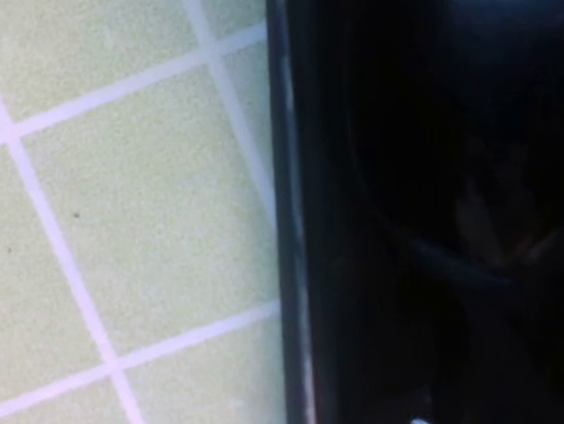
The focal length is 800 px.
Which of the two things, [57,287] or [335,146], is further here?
[57,287]

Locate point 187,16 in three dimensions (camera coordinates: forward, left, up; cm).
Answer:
(14.1, 1.7, 3.4)

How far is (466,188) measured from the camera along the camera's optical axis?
0.129 metres

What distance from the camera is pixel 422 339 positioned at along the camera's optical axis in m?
0.129

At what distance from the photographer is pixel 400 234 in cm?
12.9

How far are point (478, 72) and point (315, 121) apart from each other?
2.6 centimetres

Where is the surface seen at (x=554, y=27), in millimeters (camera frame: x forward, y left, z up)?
(125, -41, 28)

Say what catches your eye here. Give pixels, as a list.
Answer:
- glasses (486, 99)

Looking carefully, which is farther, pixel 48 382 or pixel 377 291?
pixel 48 382

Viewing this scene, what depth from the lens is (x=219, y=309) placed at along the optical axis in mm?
151

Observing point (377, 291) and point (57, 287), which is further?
point (57, 287)

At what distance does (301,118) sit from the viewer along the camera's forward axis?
0.416 ft

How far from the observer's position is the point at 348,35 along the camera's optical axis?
0.126m

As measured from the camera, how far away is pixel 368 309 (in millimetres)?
128

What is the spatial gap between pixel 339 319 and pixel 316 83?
0.038 meters

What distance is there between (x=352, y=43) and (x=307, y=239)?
0.103ft

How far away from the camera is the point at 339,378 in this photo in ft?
0.422
